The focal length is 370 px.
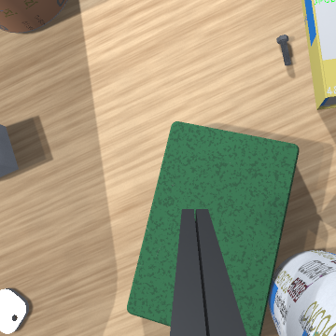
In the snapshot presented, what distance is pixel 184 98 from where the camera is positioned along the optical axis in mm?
236

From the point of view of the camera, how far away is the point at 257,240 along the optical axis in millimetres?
192

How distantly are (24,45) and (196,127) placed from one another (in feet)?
0.481

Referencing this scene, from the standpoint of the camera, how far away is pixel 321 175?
0.703ft

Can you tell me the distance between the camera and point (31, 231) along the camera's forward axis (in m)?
0.242

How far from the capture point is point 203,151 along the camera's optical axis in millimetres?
203

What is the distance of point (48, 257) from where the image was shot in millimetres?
237

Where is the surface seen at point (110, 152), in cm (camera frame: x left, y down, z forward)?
(3.7, -1.0, 24.0)

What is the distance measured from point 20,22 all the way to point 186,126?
139 millimetres

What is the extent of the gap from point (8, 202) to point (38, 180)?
2.5 cm

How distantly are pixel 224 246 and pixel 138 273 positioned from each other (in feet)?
0.160

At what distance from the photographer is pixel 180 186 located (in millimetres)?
203

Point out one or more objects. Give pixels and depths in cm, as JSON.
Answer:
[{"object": "sponge", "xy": [236, 206], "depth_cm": 19.6}, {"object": "bolt", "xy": [284, 48], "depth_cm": 22.4}]

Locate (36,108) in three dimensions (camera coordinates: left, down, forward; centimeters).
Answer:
(9.0, -4.1, 25.4)

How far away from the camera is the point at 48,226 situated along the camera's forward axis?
24.0 cm
